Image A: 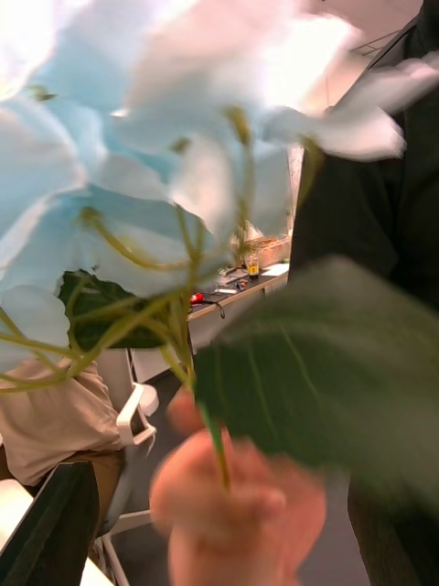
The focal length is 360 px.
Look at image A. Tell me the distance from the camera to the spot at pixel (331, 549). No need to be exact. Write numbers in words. one hundred twenty-nine centimetres
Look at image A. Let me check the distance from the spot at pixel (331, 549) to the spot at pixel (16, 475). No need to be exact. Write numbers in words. one hundred twelve centimetres
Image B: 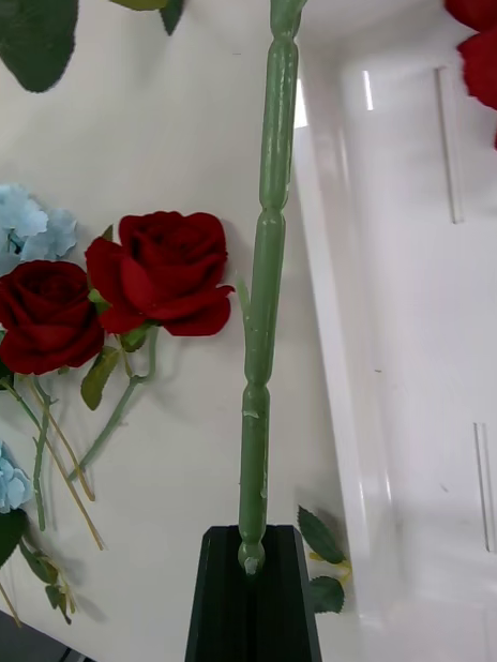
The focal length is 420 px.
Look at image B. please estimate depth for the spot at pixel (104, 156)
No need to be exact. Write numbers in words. thirty-three centimetres
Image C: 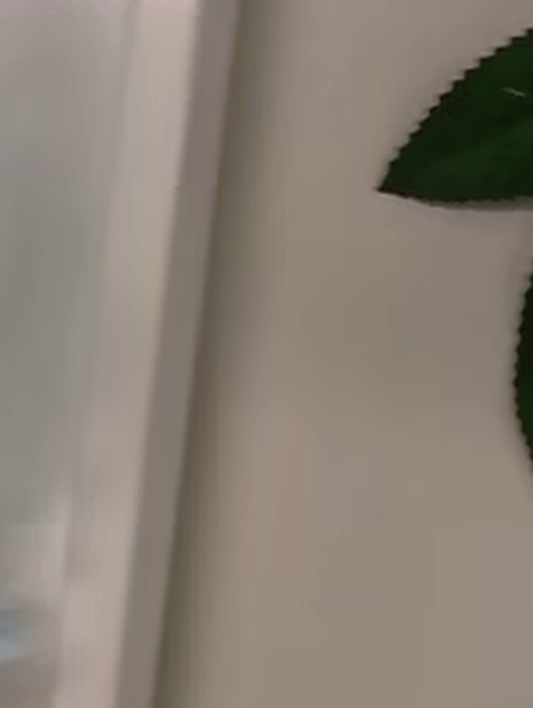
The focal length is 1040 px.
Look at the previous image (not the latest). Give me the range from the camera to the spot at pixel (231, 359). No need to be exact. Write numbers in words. thirty centimetres
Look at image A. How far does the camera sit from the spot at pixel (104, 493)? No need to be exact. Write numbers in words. one hundred eleven centimetres
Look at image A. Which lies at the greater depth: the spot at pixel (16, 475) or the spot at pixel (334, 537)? the spot at pixel (334, 537)
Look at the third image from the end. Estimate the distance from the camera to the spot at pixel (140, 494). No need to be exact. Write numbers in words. one hundred seventy-two centimetres
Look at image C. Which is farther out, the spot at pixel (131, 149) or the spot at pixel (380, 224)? the spot at pixel (380, 224)
